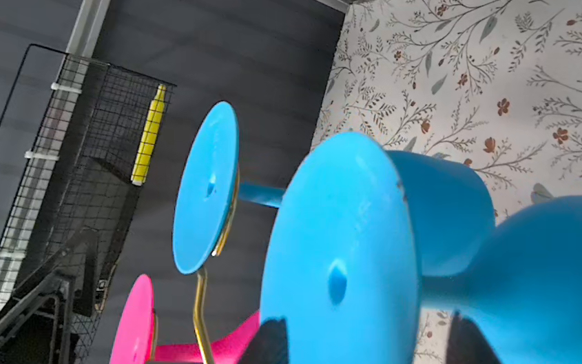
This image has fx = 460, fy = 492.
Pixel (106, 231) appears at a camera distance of 63.0cm.
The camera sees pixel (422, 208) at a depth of 25.5cm.
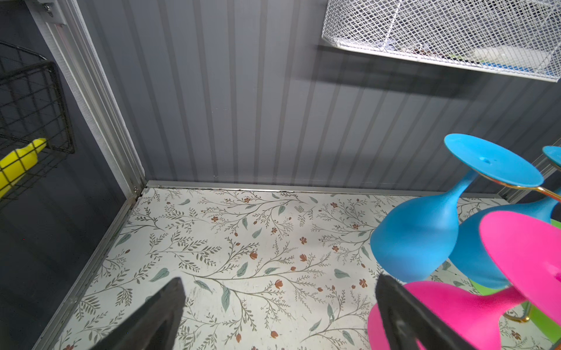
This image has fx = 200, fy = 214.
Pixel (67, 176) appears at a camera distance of 35.7cm.
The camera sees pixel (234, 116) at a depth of 45.8cm.
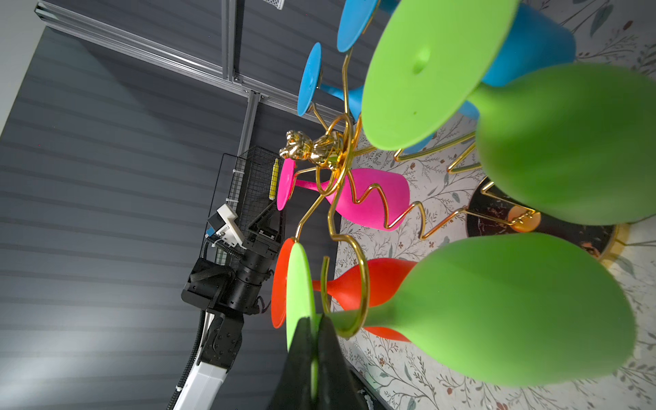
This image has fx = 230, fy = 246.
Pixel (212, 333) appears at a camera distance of 39.0cm.
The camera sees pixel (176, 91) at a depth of 72.4cm.
